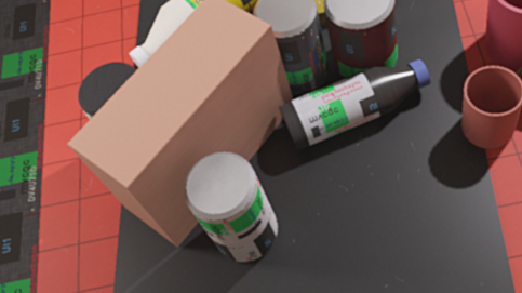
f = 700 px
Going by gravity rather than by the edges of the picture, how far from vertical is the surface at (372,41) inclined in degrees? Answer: 0°
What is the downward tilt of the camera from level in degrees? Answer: 60°
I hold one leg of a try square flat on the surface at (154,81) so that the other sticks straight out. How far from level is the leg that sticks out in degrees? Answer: 90°
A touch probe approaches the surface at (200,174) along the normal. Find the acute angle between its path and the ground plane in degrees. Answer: 90°
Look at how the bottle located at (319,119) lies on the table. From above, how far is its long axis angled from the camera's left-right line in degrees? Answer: 20°
